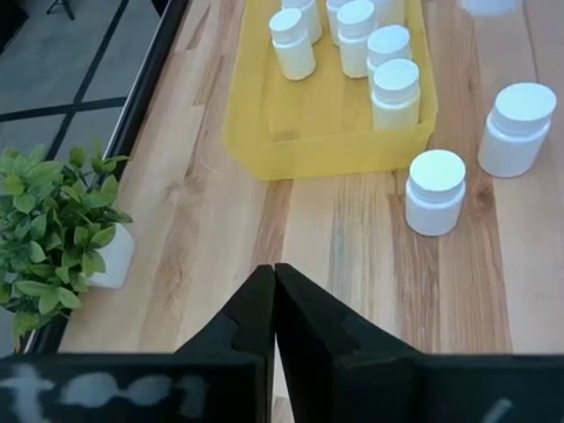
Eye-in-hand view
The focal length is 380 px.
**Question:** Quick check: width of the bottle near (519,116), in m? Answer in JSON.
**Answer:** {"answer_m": 0.043}

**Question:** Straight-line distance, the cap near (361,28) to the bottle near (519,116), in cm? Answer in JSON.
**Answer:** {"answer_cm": 17.1}

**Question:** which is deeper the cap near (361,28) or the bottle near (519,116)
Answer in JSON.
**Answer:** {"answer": "cap"}

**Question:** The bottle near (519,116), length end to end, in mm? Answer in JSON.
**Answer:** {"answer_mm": 75}

